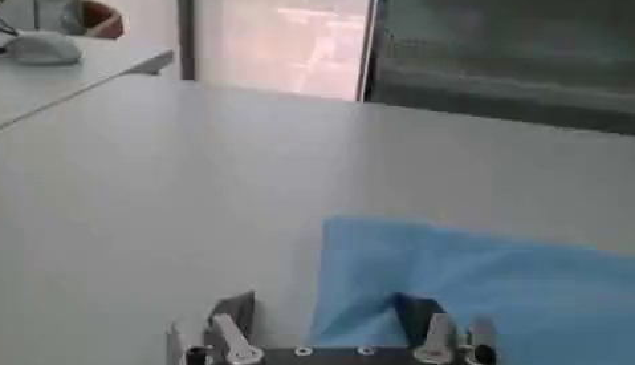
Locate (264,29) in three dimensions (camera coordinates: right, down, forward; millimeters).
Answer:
(-201, -571, 1661)

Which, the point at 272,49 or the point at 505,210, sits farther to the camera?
the point at 272,49

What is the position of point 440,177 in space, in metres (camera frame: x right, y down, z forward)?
(0.101, -0.004, 0.365)

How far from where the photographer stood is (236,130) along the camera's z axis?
42.9 centimetres

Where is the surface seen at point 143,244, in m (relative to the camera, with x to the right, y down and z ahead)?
(-0.105, 0.038, 0.259)

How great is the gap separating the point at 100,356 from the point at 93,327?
19 millimetres

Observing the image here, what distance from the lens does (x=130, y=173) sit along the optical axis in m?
0.34

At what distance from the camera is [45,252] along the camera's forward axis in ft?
0.81

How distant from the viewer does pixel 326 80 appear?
1697 millimetres

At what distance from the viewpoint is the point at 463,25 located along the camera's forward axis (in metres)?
1.32

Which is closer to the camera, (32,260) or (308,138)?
(32,260)

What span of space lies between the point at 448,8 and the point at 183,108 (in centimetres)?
108.7

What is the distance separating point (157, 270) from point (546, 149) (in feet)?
1.22

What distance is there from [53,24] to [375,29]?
3.303 ft

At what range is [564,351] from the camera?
0.20m

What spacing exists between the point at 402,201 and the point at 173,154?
0.20 m

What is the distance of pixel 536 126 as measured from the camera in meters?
0.49

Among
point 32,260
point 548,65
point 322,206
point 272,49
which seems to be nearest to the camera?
point 32,260

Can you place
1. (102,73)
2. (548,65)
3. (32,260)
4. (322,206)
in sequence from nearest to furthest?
(32,260) → (322,206) → (102,73) → (548,65)

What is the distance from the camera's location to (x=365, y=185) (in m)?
0.34

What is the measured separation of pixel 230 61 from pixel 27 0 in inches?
27.24

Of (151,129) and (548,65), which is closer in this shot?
(151,129)

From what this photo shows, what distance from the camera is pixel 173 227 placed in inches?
10.96
